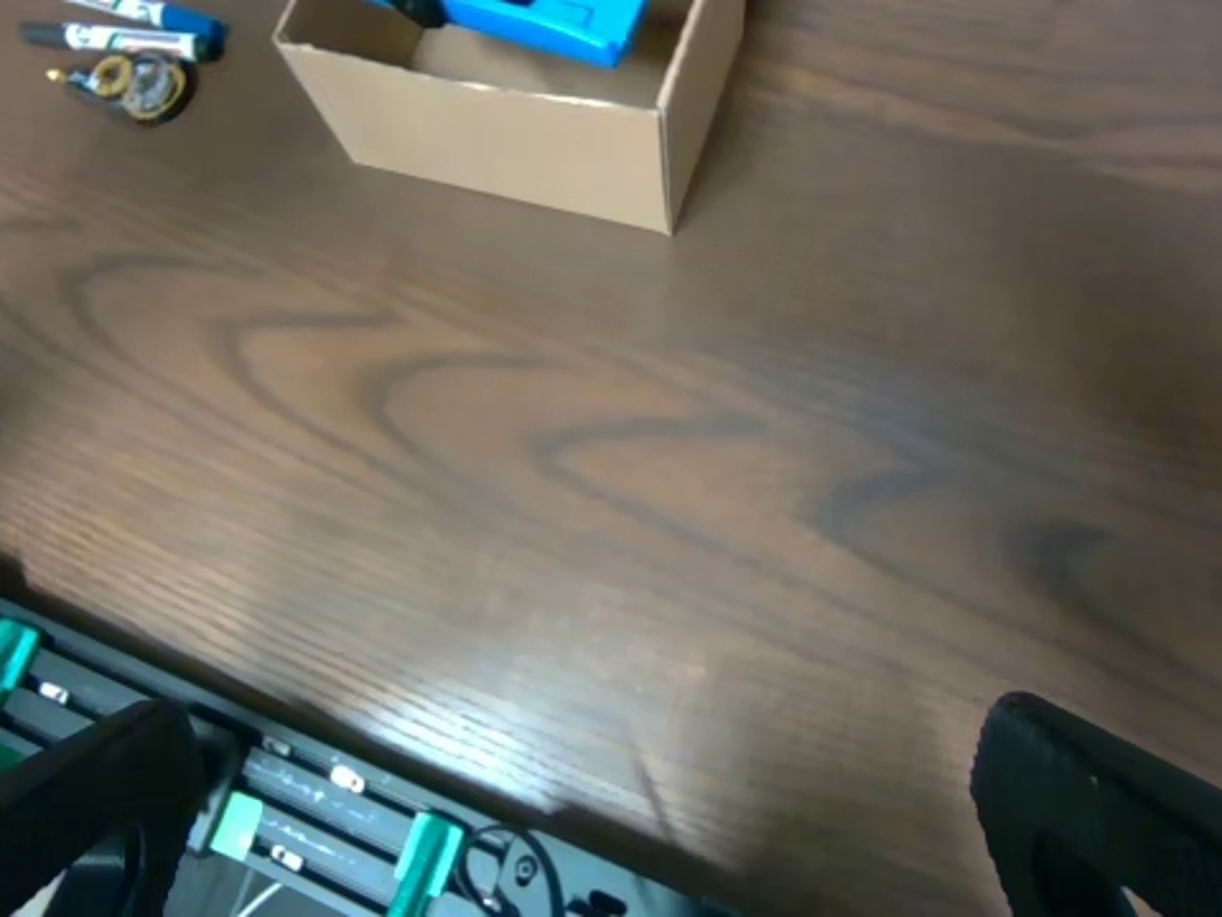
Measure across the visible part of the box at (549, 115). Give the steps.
Actual span ~ 19.9 cm
Edge pixels: (324, 115), (711, 115)
Span in pixels = 711 - 324 = 387 px
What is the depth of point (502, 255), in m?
0.45
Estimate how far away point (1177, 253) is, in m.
0.39
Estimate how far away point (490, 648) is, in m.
0.39
